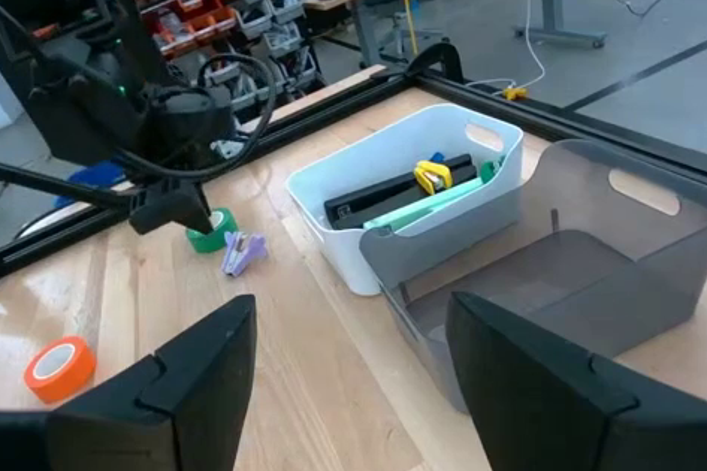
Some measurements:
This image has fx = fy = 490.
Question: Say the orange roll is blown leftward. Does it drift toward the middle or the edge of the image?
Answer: the edge

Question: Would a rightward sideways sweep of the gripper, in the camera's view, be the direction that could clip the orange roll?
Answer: no

